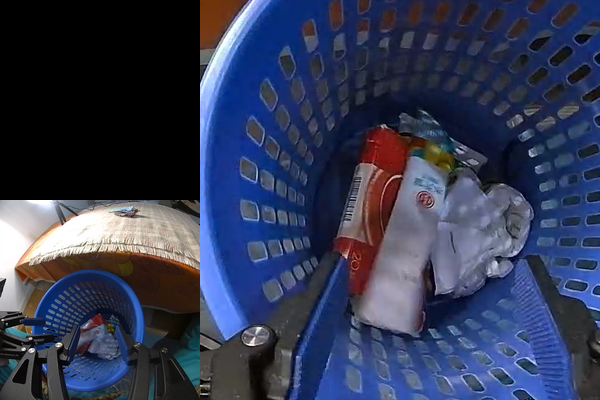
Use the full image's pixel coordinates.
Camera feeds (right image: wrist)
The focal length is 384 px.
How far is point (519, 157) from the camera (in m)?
0.355
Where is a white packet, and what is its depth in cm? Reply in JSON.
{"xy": [405, 244], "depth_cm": 26.8}
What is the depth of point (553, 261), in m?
0.294
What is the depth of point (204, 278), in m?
0.105
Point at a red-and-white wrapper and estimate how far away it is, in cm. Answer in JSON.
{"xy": [370, 208], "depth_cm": 27.8}
